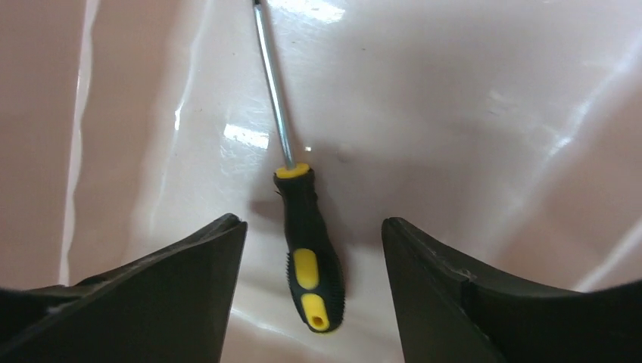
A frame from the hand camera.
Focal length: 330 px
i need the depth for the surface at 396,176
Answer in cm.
~14.1 cm
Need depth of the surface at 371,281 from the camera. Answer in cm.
~16.5 cm
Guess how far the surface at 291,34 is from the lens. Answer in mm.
~124 mm
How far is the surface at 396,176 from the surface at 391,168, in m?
~0.004 m
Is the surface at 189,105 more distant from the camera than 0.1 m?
yes
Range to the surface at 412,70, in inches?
~4.9 in
